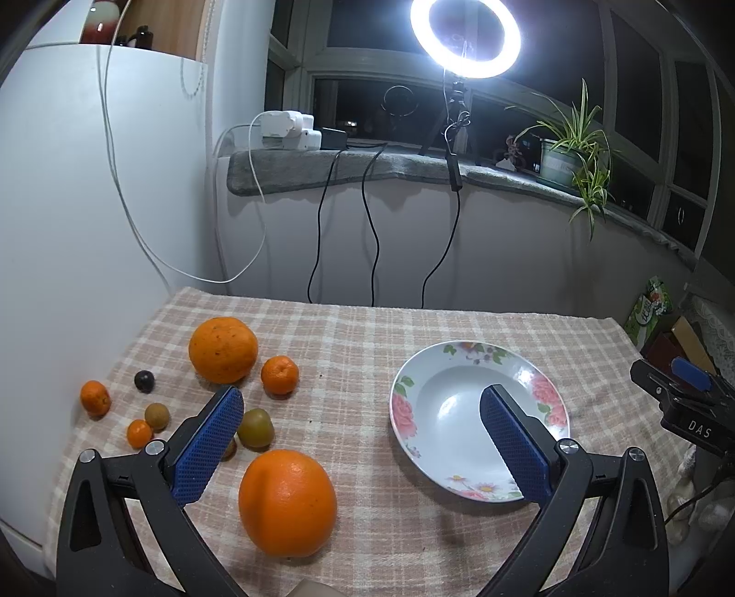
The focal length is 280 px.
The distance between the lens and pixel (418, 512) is 17.0 centimeters.
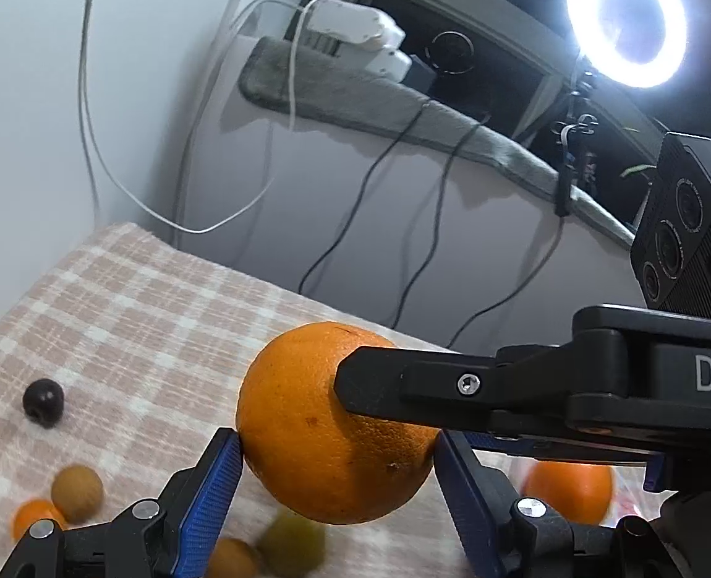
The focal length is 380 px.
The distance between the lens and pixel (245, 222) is 47.1 centimeters.
